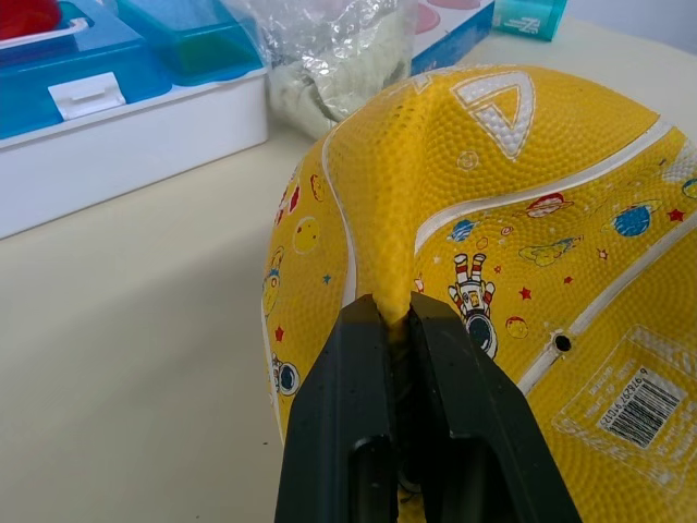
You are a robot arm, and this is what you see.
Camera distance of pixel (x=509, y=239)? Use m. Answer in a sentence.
Relative to the camera, pixel (x=509, y=239) sits at a depth of 0.141 m.
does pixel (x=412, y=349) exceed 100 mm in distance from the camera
no
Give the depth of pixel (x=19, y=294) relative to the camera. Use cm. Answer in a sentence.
The estimated depth of pixel (x=19, y=294) from the camera is 24.4 cm.
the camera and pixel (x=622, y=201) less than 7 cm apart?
no
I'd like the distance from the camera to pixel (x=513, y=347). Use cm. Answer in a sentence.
Looking through the camera, pixel (x=513, y=347) is about 14.3 cm away.
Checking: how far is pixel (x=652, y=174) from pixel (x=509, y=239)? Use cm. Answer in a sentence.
Measured point to point, pixel (x=652, y=174) and pixel (x=509, y=239) are 5.6 cm apart.
